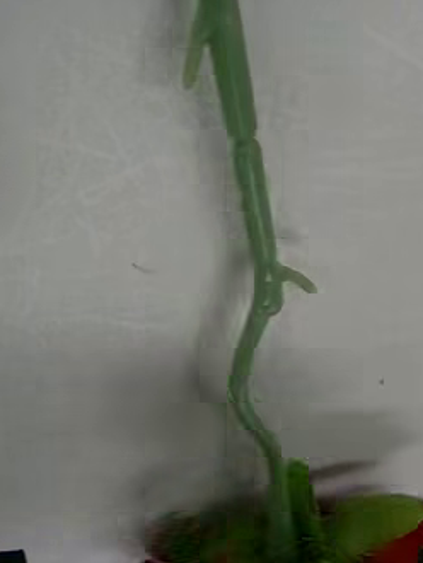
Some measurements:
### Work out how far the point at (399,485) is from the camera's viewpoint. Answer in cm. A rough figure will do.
Approx. 23 cm.

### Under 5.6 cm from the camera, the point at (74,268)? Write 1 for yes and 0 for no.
0

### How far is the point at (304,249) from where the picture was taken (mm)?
Approx. 153 mm.

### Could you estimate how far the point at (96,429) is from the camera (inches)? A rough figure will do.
Approx. 7 in.

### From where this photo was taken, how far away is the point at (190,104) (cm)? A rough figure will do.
Approx. 12 cm.

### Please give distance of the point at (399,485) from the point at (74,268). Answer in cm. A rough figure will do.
Approx. 15 cm.

